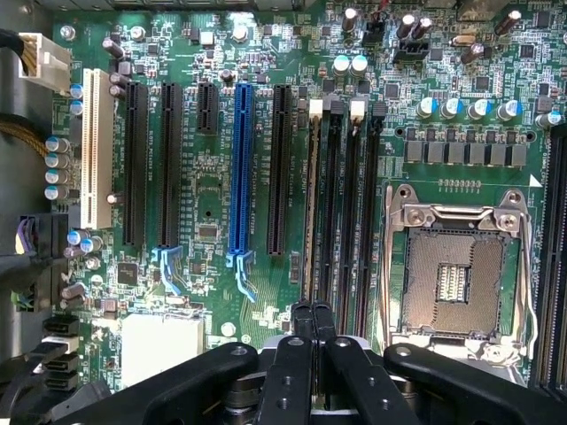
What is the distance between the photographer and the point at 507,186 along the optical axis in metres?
0.182

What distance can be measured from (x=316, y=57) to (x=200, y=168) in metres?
0.088

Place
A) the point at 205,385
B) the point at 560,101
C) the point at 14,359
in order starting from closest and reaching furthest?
the point at 205,385 → the point at 560,101 → the point at 14,359

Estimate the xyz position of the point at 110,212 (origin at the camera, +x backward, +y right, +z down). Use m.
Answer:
(-0.198, -0.099, -0.003)

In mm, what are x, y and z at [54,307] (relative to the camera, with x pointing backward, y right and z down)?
(-206, -136, 55)

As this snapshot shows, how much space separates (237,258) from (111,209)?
0.081 meters

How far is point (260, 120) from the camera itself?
19.2 centimetres

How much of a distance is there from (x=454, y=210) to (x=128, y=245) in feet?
0.580

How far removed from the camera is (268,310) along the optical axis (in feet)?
0.646

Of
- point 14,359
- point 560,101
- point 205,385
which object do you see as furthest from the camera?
point 14,359

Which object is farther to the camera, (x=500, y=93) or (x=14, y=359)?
(x=14, y=359)

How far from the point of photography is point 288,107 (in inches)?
7.24

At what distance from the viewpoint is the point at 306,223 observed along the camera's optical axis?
0.191m

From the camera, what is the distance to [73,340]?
0.205 meters

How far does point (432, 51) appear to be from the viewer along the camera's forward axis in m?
0.181

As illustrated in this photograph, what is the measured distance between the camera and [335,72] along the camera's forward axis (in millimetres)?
185

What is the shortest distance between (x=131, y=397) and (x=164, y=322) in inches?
4.89

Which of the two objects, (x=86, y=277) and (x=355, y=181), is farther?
(x=86, y=277)

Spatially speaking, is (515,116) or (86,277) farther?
(86,277)

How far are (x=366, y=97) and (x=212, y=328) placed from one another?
0.154 m

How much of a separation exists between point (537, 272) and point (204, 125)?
0.636ft

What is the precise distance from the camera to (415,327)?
0.615ft

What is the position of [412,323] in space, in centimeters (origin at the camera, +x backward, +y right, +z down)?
(-18.8, 7.0, 5.8)
